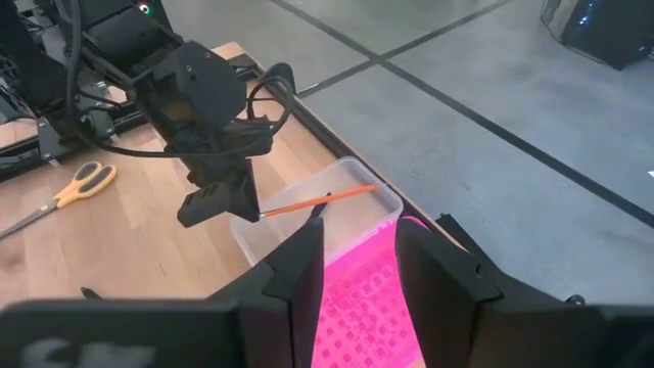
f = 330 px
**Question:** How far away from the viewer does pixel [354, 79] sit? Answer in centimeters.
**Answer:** About 228.0 centimeters

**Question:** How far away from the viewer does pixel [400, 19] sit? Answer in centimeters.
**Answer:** About 284.0 centimeters

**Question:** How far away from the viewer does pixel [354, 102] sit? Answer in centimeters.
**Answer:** About 210.2 centimeters

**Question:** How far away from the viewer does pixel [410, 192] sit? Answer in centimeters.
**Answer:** About 162.2 centimeters

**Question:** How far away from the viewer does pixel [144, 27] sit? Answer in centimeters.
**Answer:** About 33.0 centimeters

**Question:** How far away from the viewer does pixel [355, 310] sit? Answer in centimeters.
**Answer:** About 39.9 centimeters

